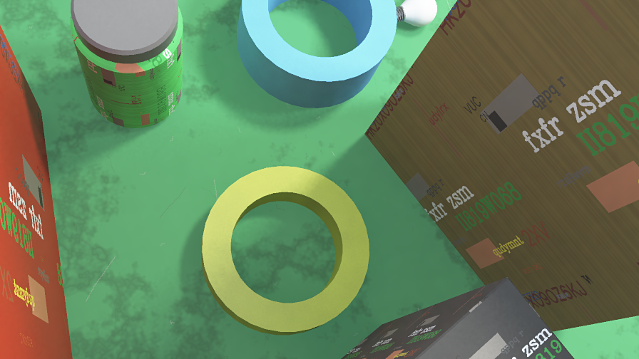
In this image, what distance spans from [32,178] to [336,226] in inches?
7.80

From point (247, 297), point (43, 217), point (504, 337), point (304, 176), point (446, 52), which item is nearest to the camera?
point (504, 337)

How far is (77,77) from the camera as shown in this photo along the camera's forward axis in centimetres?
51.3

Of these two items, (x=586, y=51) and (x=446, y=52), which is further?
(x=446, y=52)

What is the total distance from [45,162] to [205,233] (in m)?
0.12

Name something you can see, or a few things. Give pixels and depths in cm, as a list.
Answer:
- jar (130, 58): 40.8 cm
- bulb (417, 12): 55.6 cm

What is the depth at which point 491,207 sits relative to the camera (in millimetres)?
453

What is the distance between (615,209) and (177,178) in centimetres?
28.9

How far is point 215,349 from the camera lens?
18.75 inches

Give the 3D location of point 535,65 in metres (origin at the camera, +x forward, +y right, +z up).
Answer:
(0.341, 0.103, 0.055)

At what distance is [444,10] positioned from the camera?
58.8 cm

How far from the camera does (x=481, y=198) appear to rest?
45.6 cm

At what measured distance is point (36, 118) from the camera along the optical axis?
46.7cm

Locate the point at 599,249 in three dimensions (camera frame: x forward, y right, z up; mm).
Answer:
(386, 151, -38)

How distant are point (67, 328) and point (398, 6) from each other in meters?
0.34

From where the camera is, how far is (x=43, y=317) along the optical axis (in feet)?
1.22

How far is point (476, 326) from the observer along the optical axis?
29.9 centimetres

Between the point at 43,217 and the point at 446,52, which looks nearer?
the point at 446,52
